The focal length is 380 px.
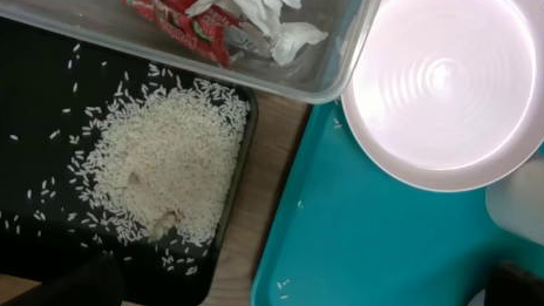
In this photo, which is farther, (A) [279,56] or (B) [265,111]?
(B) [265,111]

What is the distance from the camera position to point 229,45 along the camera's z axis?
246 mm

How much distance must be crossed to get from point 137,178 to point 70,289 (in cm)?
25.3

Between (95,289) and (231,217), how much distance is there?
0.804 feet

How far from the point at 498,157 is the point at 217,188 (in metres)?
0.240

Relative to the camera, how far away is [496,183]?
312mm

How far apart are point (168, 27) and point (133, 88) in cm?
9.4

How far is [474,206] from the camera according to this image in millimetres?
325

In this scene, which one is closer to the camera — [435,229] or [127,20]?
[127,20]

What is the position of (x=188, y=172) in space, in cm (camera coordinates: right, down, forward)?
(-6.8, 1.6, 32.1)

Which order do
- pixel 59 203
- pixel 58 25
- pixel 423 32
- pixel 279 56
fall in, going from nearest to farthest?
pixel 58 25 < pixel 279 56 < pixel 423 32 < pixel 59 203

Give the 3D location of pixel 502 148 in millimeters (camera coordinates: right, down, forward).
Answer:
(199, -4, 311)

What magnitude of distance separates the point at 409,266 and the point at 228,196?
173 millimetres

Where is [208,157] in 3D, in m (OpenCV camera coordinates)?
(-0.052, 0.004, 0.319)

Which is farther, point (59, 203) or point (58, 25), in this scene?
point (59, 203)

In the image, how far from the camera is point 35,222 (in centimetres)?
33.2

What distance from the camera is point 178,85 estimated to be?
312mm

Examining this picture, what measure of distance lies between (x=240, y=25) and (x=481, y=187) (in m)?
0.230

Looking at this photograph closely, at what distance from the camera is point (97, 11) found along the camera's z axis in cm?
30.4

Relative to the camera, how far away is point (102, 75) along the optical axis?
311mm

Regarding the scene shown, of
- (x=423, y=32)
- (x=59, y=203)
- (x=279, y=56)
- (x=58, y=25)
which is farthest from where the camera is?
(x=59, y=203)

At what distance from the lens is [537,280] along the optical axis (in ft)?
0.246

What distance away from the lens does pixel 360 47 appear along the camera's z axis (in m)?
0.206
